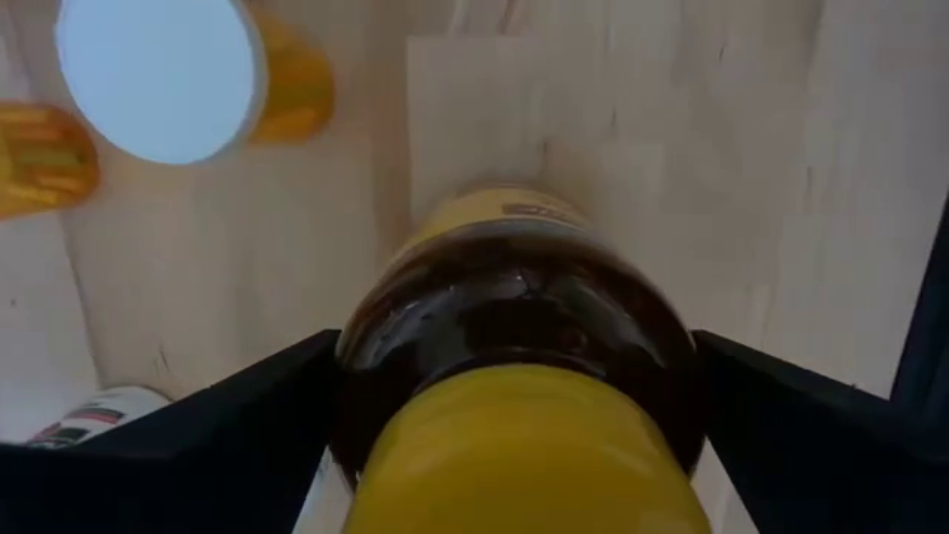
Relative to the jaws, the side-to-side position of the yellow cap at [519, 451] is 5 millimeters to the left.
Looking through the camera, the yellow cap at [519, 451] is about 55 millimeters away.
